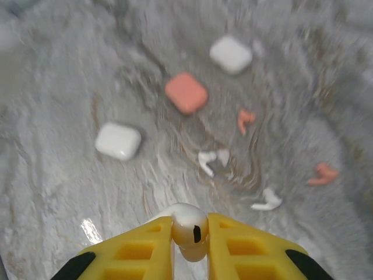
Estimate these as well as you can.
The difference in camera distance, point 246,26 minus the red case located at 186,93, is 5.6 cm.
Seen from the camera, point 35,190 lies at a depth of 31.1 cm.
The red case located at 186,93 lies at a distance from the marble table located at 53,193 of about 22.5 cm.
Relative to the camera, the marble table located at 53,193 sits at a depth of 30.5 cm.
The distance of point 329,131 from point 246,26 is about 20.9 cm.
